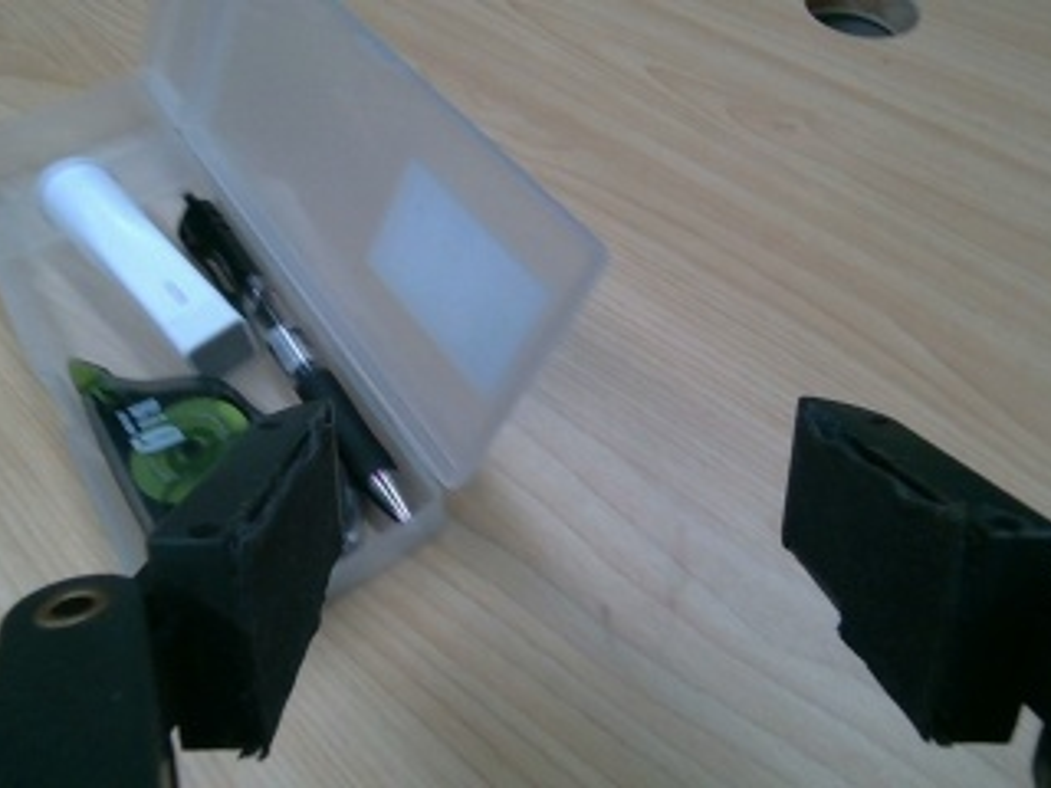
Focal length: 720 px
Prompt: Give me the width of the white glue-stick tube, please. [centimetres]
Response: 2.0 centimeters

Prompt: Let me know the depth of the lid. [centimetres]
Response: 21.9 centimeters

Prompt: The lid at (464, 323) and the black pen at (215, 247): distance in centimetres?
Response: 8.6 centimeters

